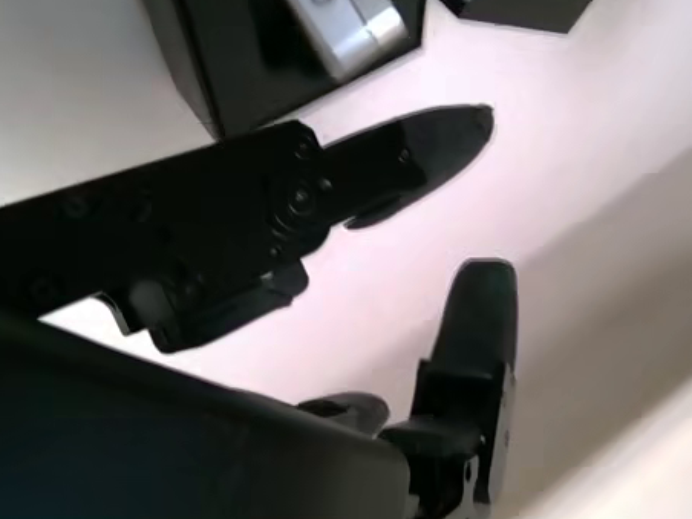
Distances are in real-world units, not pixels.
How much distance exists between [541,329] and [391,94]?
698 millimetres

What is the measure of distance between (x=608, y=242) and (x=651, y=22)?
1.755 feet

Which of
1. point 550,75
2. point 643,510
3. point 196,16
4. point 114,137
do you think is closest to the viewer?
point 196,16

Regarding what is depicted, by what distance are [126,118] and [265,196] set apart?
0.501ft

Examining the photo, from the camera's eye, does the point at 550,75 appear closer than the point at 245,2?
No

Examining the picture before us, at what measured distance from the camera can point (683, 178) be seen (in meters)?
0.922

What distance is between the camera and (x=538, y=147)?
1.623ft

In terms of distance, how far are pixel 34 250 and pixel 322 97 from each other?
6.20 inches

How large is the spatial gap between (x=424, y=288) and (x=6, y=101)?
1.496ft

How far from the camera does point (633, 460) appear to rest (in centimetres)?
67.4

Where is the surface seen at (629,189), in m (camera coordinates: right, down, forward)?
(0.393, -0.097, 0.828)

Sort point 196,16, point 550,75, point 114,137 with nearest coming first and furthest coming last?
point 196,16 < point 114,137 < point 550,75

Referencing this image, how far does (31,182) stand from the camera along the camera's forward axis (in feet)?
0.708

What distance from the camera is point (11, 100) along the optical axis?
191 millimetres

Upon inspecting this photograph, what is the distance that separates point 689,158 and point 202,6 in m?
0.911

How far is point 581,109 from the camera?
1.600 ft

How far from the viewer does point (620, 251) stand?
3.139ft

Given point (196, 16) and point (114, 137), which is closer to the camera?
point (196, 16)

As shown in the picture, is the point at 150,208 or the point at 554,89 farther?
the point at 554,89

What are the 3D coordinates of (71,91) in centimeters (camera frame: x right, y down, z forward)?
(-8.9, -5.4, 20.0)

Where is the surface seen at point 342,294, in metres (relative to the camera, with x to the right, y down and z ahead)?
(-0.003, 0.028, 0.472)

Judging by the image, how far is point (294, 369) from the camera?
0.542 m

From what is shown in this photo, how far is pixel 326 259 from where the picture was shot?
0.408 metres
